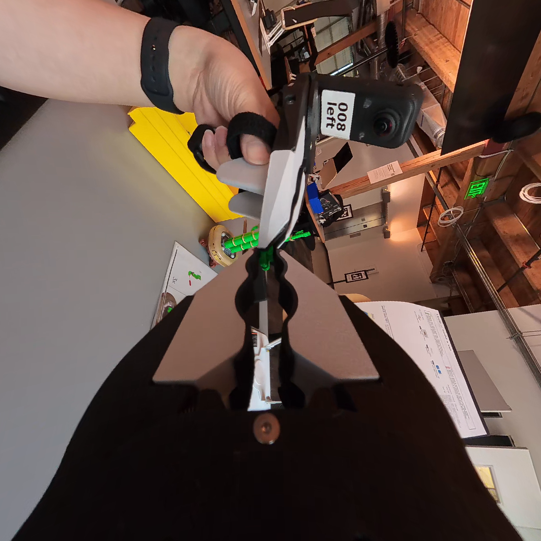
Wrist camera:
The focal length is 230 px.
Distance from the point at [485, 293] to the point at [154, 423] (mm)?
Answer: 6739 millimetres
Distance from the point at [473, 321] to the point at [352, 130] (mm)?
Answer: 4961 millimetres
Distance from the point at [419, 100] to the point at [464, 14] (mm)?
Answer: 5989 millimetres
Quick one: depth of the point at [419, 100] (mm)?
Answer: 170 millimetres
Which one is closer up, the point at [464, 14] or the point at [352, 130]?
Answer: the point at [352, 130]
